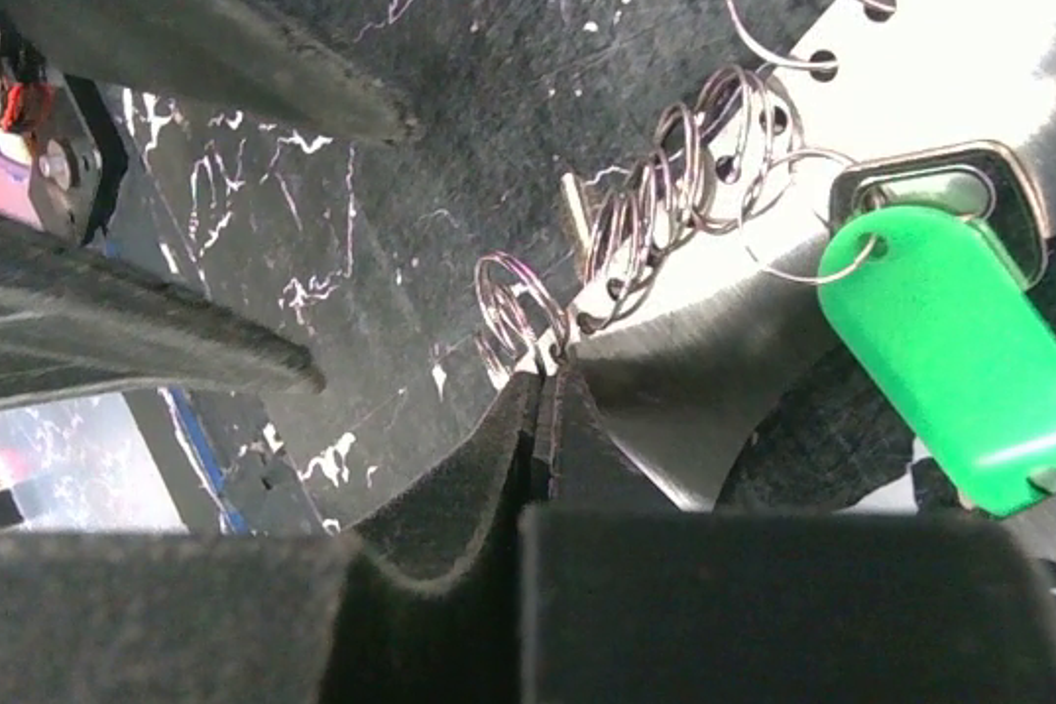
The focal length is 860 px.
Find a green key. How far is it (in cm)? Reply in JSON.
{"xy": [931, 313], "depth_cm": 10.8}
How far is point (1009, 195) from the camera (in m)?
0.104
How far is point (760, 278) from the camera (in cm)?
13.0
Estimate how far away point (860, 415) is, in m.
0.128
